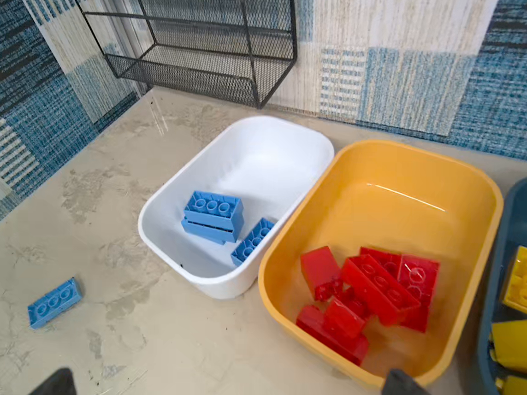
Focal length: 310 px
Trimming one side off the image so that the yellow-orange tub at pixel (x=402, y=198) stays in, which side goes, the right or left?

left

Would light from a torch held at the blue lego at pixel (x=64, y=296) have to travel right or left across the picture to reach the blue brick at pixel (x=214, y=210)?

right

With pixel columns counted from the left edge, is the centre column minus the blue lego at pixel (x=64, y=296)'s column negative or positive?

positive

